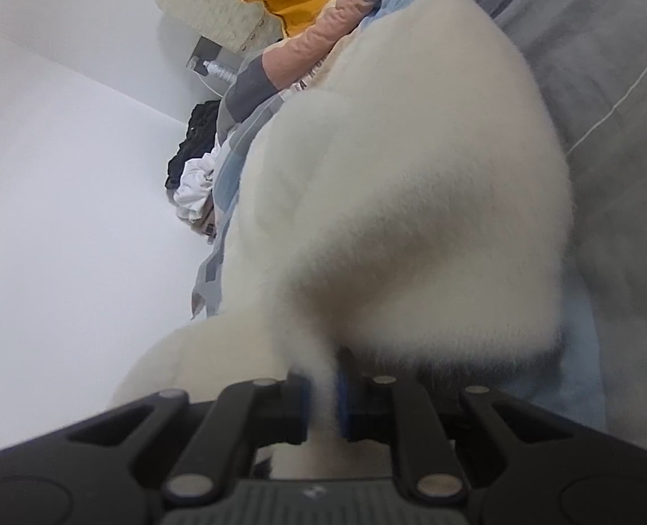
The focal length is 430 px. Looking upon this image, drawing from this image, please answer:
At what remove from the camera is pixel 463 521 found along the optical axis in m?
0.047

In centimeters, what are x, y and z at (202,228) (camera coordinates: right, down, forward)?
(-43.1, -12.0, 146.4)

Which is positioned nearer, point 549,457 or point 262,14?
point 549,457

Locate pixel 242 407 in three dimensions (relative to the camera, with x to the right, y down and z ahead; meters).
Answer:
(-0.017, 0.030, 0.083)

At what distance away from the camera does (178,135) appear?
1.644 meters

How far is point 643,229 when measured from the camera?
0.429 ft

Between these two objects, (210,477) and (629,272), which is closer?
(210,477)

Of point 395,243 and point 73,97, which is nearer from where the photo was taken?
point 395,243

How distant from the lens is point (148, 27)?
1.324 meters

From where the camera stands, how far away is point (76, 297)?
1.126 meters

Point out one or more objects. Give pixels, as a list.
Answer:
- sweater (424, 194)

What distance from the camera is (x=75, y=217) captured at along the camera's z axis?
1.232 metres

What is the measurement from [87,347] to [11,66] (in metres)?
1.251

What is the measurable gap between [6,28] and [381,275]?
207.4 centimetres

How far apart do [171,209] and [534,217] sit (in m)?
1.494

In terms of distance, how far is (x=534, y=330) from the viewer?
12.0 cm

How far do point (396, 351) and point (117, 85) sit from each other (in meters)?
1.858

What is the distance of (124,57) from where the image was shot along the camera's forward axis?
1.433 metres
